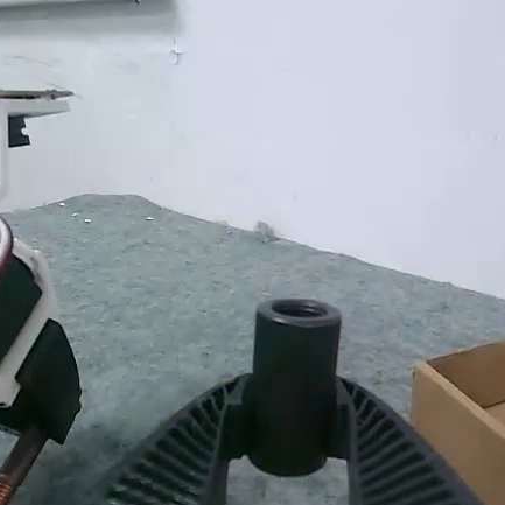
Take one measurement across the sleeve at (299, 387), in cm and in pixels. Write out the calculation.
Real size ≈ 2.1 cm
Endpoints: (247, 386), (337, 389)
Apparent size = √((337 - 247)² + (389 - 386)²) = 90 px
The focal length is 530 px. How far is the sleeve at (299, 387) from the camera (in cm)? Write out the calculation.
Distance from the camera = focal length × real size / apparent size = 530 × 2.1 / 90 = 12.4 cm
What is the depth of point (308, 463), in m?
0.12
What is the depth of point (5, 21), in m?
0.67
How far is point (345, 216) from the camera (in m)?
0.49
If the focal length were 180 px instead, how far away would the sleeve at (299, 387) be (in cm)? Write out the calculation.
Distance from the camera = focal length × real size / apparent size = 180 × 2.1 / 90 = 4.2 cm
